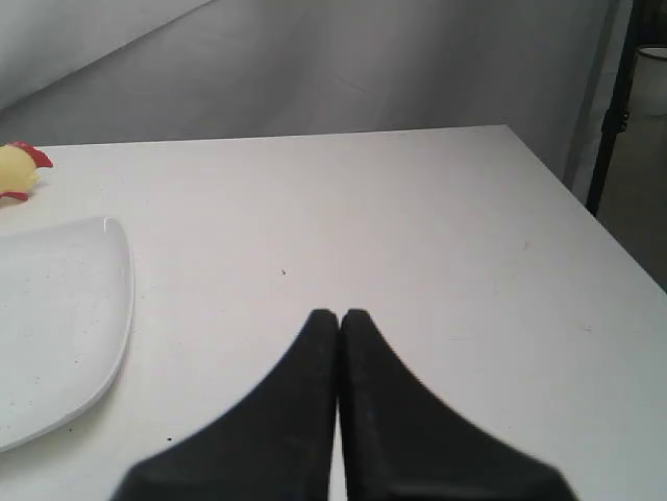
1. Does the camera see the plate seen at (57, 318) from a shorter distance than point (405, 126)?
Yes
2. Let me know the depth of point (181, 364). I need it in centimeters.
35.8 centimeters, roughly.
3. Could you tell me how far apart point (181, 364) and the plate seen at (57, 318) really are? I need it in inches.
Looks like 4.2 inches.
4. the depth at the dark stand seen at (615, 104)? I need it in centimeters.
Close to 89.1 centimeters.
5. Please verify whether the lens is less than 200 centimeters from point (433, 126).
Yes
